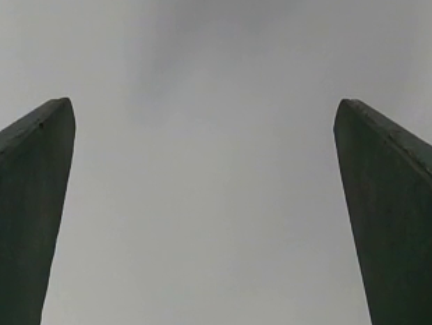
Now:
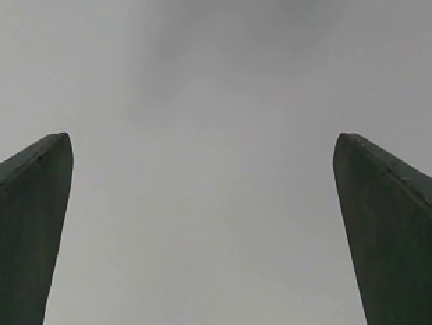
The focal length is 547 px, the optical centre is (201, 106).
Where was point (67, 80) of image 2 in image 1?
[100, 25]
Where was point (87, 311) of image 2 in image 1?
[107, 264]
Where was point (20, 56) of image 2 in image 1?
[58, 4]
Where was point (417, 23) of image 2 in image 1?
out of view
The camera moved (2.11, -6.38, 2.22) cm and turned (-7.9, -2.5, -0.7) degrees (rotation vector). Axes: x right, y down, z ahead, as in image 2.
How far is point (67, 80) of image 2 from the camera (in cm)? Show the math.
Match in image 1: (100, 25)
Lens distortion: small
Corrected for the turn = (100, 25) rotated by (7.9, 2.5, 0.7) degrees = (123, -54)
Disparity in y = -54 - 80 = -134 px
Pixels from centre = -54 - 106 = -160 px
Depth = (focal length * move down - pixels from centre * move ahead) / disparity = (547 * (-6.38) - (-160) * 2.22) / (-134) = (-3489.86 - (-355.2)) / (-134) = -3134.66 / (-134) = 23.4 cm
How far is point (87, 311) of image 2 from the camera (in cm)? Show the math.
Match in image 1: (107, 264)
Lens distortion: small
Corrected for the turn = (107, 264) rotated by (7.9, 2.5, 0.7) degrees = (132, 183)
Disparity in y = 183 - 311 = -128 px
Pixels from centre = 183 - 106 = 77 px
Depth = (focal length * move down - pixels from centre * move ahead) / disparity = (547 * (-6.38) - 77 * 2.22) / (-128) = (-3489.86 - 170.94) / (-128) = -3660.8 / (-128) = 28.6 cm
